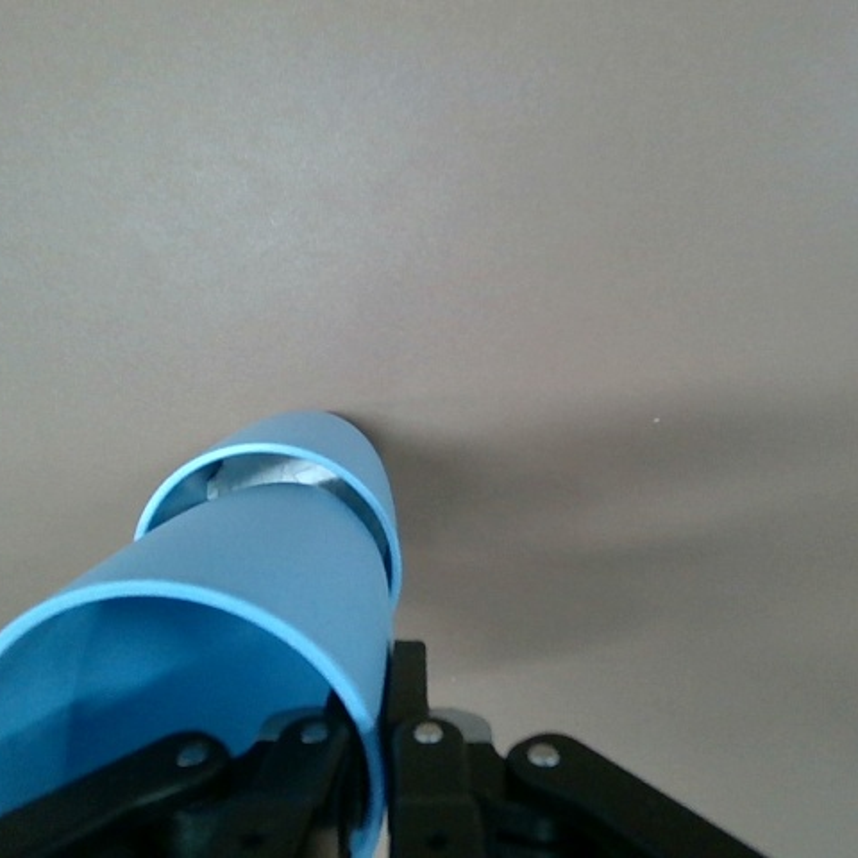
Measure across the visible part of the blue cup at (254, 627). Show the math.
Physical size ≈ 6.9 cm
Opposite edges: (28, 612), (390, 637)
Size in the image = √((390 − 28)² + (637 − 612)²) = 363 px
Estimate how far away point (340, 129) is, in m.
0.28
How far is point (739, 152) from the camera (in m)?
0.28
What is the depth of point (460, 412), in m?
0.30
